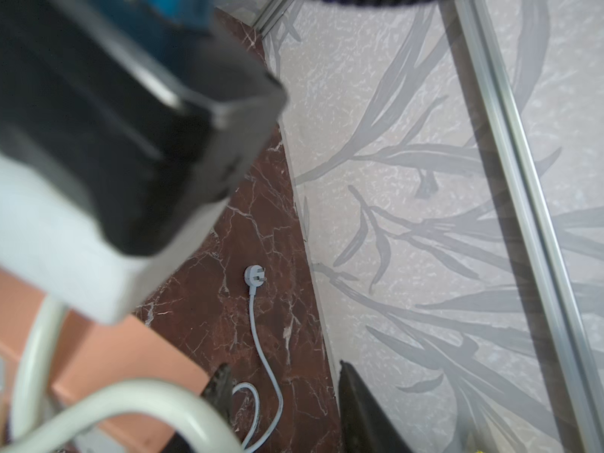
How far is it from the fingertips to the plug @ (x=256, y=279)?
Options: 85.4 cm | 36.7 cm | 55.9 cm | 24.0 cm
-> 36.7 cm
